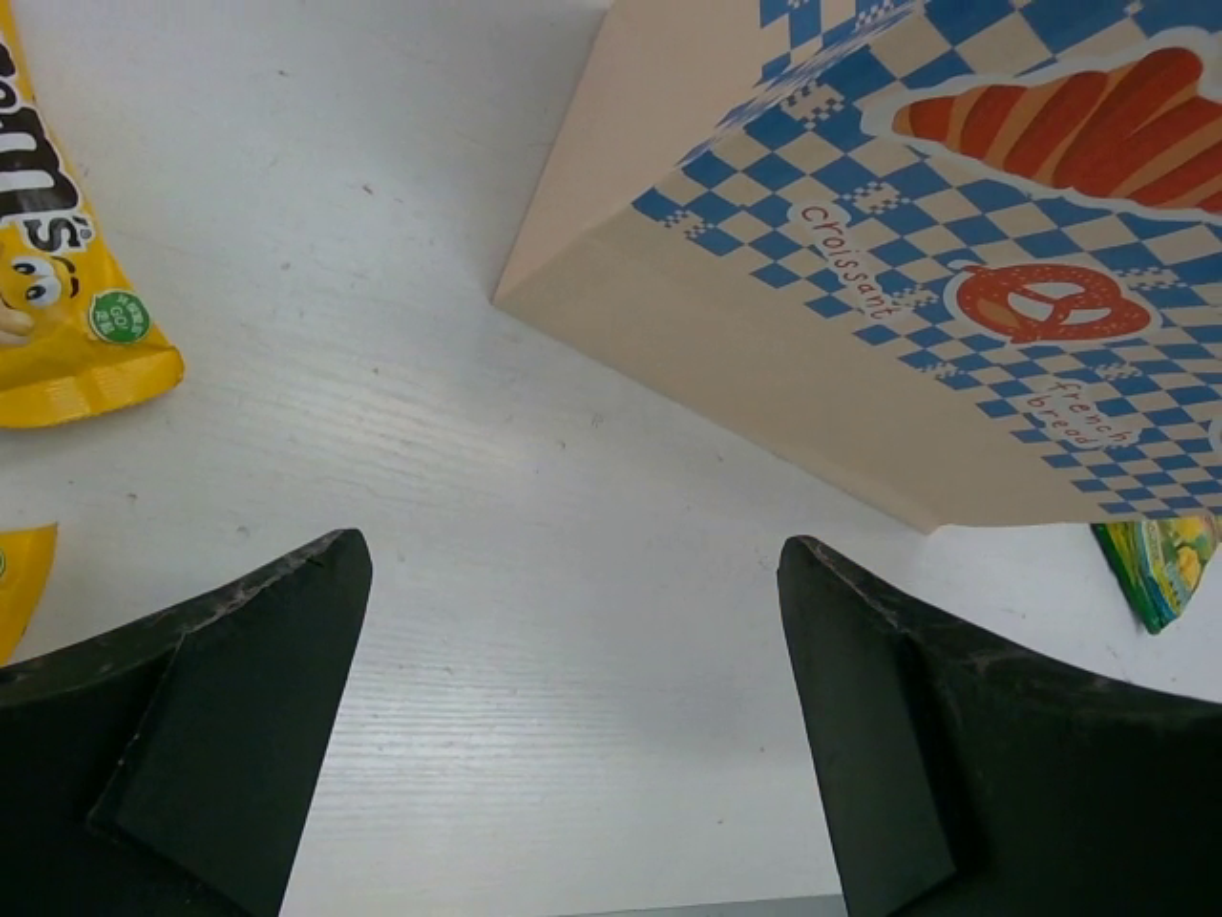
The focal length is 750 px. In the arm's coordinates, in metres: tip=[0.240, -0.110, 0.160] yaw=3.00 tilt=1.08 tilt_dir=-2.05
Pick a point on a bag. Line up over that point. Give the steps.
Bag: pixel (905, 237)
Where the gripper would land: (382, 545)
Gap right in the picture: about 0.084 m
Gap up in the picture: about 0.076 m
Picture right, in the arm's axes = (cos(yaw), sin(yaw)) = (cos(3.00), sin(3.00)) = (-0.990, 0.141)
Picture up, in the arm's axes = (-sin(yaw), cos(yaw)) = (-0.141, -0.990)
Move = gap right * picture right + gap up * picture up = 0.084 * (-0.990, 0.141) + 0.076 * (-0.141, -0.990) = (-0.094, -0.063) m
New position = tip + move = (0.240, -0.110) + (-0.094, -0.063) = (0.146, -0.173) m
Distance to move = sqrt((-0.094)^2 + (-0.063)^2) = 0.113 m
Lined up before the move (within 0.02 m)? 0.113 >= 0.02, so no
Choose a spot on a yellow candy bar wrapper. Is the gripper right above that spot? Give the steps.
Yellow candy bar wrapper: pixel (83, 348)
Where the gripper would land: (382, 545)
Gap right in the picture: about -0.092 m
Gap up in the picture: about 0.057 m
Picture right, in the arm's axes = (cos(yaw), sin(yaw)) = (cos(3.00), sin(3.00)) = (-0.990, 0.141)
Picture up, in the arm's axes = (-sin(yaw), cos(yaw)) = (-0.141, -0.990)
Move = gap right * picture right + gap up * picture up = -0.092 * (-0.990, 0.141) + 0.057 * (-0.141, -0.990) = (0.083, -0.069) m
New position = tip + move = (0.240, -0.110) + (0.083, -0.069) = (0.323, -0.179) m
Distance to move = sqrt(0.083^2 + (-0.069)^2) = 0.108 m
Lined up (within 0.02 m)? 0.108 >= 0.02, so no
